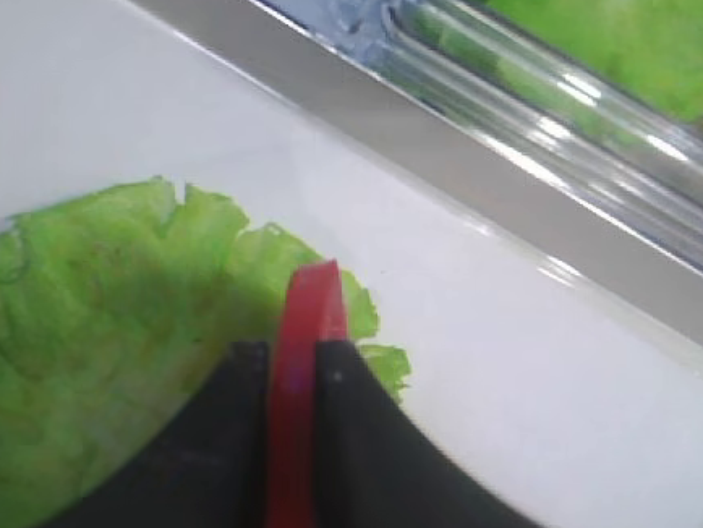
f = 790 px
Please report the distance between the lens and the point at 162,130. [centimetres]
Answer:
20.9 cm
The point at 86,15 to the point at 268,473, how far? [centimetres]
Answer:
14.8 cm
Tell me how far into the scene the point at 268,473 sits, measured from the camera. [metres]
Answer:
0.114 m
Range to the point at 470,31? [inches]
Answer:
6.6 in
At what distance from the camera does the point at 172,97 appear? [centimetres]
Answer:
21.1 cm
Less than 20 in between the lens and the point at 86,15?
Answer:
Yes
